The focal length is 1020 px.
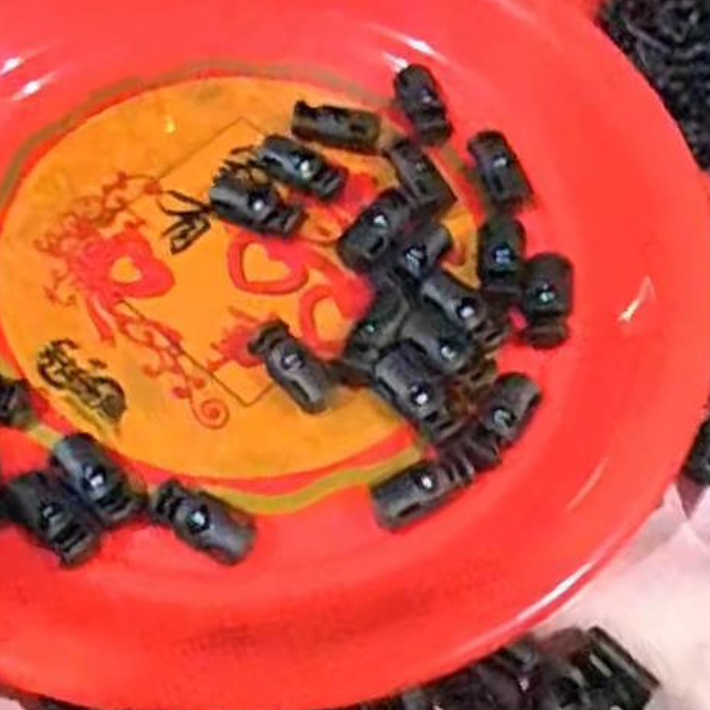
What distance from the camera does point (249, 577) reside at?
0.826 feet

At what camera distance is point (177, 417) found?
0.893 feet

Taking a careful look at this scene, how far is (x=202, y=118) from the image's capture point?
0.32 metres

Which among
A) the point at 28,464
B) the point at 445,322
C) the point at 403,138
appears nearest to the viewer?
the point at 28,464

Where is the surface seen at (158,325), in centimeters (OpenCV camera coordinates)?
(-5.6, -0.8, 28.5)

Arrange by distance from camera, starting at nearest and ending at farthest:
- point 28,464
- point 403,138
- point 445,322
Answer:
point 28,464 < point 445,322 < point 403,138

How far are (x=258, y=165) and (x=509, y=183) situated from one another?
0.08m

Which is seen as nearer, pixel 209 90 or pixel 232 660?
pixel 232 660

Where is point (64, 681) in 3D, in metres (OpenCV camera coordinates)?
(-0.065, 0.073, 0.219)

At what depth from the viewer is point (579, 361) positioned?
288 millimetres

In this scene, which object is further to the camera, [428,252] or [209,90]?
[209,90]

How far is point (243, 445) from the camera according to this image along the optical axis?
0.27 metres

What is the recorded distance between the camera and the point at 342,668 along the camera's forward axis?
0.23 metres

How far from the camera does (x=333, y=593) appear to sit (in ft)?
0.82

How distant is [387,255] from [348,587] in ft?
0.32

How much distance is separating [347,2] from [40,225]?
0.12 metres

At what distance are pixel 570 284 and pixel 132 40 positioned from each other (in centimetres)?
16.1

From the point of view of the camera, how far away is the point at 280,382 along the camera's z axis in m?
0.27

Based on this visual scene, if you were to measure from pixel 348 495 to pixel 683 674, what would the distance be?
0.297 ft

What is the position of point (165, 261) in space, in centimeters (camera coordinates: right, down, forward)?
(-5.6, -2.7, 29.7)

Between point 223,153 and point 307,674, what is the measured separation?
164mm

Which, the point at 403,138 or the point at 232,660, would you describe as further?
the point at 403,138

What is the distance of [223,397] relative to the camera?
0.907 feet
